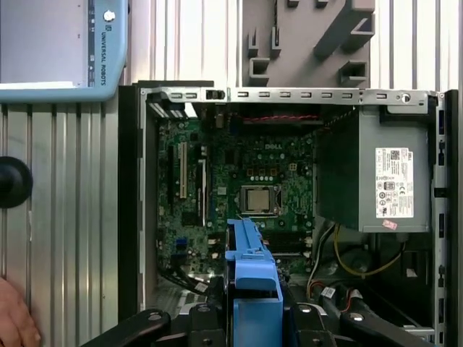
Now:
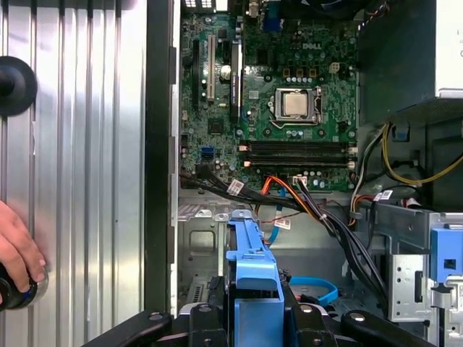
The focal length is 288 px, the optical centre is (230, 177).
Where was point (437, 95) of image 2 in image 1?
[360, 229]
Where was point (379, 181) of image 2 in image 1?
[334, 263]
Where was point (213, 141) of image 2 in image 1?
[187, 232]
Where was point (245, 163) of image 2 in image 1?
[213, 255]
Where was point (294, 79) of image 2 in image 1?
[256, 178]
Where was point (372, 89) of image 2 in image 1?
[324, 189]
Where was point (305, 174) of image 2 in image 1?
hidden
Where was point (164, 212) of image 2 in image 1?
hidden
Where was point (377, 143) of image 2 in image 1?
[331, 232]
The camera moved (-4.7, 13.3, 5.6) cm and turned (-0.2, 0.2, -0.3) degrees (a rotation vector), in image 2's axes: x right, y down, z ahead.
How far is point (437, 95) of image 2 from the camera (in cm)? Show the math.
In image 1: (360, 229)
Lens distortion: small
With the camera's turn undone = (360, 229) rotated by (0.2, -0.2, 0.3) degrees = (358, 229)
Parallax in y = 229 - 95 = 134 px
Pixels from centre = 229 - 177 = 52 px
Depth = (focal length * move down - pixels from centre * move ahead) / parallax = (288 * 13.3 - 52 * 5.6) / 134 = (3830.4 - 291.2) / 134 = 3539.2 / 134 = 26.4 cm
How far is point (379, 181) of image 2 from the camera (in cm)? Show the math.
In image 1: (334, 263)
Lens distortion: small
With the camera's turn undone = (334, 263) rotated by (0.2, -0.2, 0.3) degrees = (332, 262)
Parallax in y = 262 - 181 = 81 px
Pixels from centre = 262 - 177 = 85 px
Depth = (focal length * move down - pixels from centre * move ahead) / parallax = (288 * 13.3 - 85 * 5.6) / 81 = (3830.4 - 476) / 81 = 3354.4 / 81 = 41.4 cm
